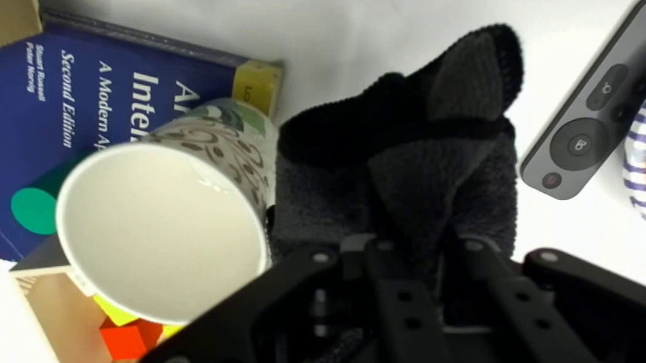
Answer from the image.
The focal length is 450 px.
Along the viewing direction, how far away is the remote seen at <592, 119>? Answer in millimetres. It's about 302 millimetres away.
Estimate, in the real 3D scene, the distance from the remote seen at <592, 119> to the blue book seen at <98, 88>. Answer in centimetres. About 32.1 centimetres, straight-line.
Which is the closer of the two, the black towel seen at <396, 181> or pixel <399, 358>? Going with pixel <399, 358>.
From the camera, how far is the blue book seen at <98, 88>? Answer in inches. 11.1 inches.
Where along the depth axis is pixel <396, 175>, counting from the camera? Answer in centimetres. Somewhere near 13.7 centimetres.
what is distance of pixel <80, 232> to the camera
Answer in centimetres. 19.7 centimetres.
